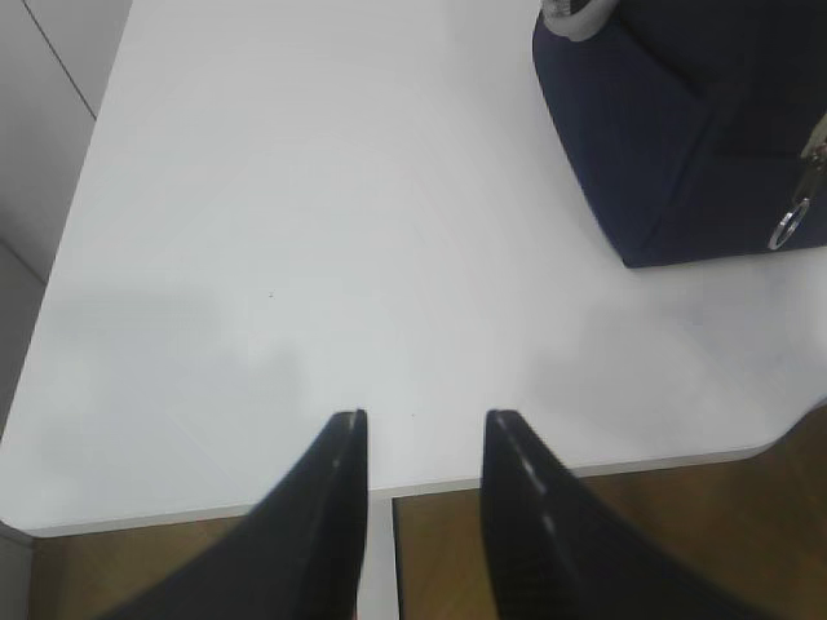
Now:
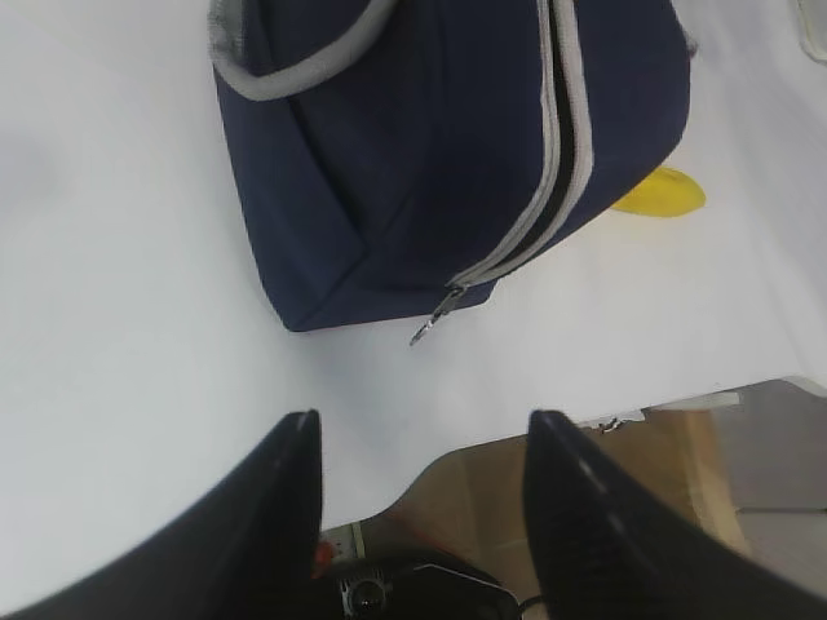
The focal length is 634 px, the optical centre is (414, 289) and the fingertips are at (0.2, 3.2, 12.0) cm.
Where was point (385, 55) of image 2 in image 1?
out of view
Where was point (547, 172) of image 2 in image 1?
out of view
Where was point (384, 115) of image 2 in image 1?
out of view
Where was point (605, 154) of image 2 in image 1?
out of view
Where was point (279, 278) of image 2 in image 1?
[615, 206]
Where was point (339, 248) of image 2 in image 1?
[678, 129]
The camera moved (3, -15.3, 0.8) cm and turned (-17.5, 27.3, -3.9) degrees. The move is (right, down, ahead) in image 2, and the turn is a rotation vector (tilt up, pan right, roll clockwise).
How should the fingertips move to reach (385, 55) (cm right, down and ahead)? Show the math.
Same point in image 1: out of view, so can't triangulate
Depth by eye ~ 22.0 cm
Right of the camera = (x - centre x) * depth / focal length = (385 - 414) * 22.0 / 634 = -1.0 cm
Down from the camera = (y - centre y) * depth / focal length = (55 - 289) * 22.0 / 634 = -8.1 cm
Offset = (right, down, depth) - fingertips = (-1.0, -8.1, 22.0) - (0.2, 3.2, 12.0) = (-1.2, -11.3, 10.0) cm
Between the fingers? no
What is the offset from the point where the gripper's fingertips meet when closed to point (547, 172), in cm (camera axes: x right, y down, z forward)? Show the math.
Same point in image 1: out of view, so can't triangulate
Depth by eye ~ 22.9 cm
Right of the camera = (x - centre x) * depth / focal length = (547 - 414) * 22.9 / 634 = 4.8 cm
Down from the camera = (y - centre y) * depth / focal length = (172 - 289) * 22.9 / 634 = -4.2 cm
Offset = (right, down, depth) - fingertips = (4.8, -4.2, 22.9) - (0.2, 3.2, 12.0) = (4.6, -7.4, 10.9) cm
Between the fingers? no
